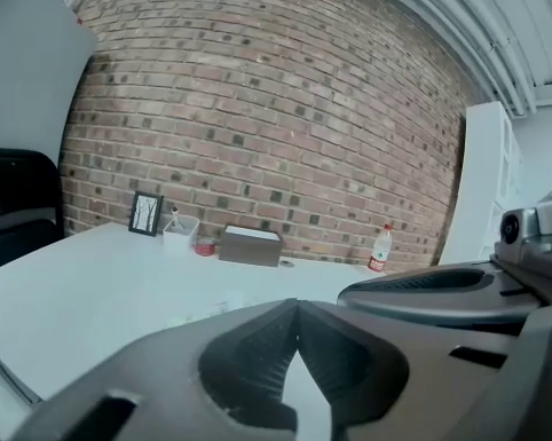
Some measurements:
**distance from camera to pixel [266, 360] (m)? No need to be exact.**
0.07 meters

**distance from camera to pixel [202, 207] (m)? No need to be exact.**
0.62 meters

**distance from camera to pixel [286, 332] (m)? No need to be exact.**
0.09 meters

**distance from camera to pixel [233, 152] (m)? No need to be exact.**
0.59 meters

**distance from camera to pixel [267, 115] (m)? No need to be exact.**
0.58 meters

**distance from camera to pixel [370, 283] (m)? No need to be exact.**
0.10 meters

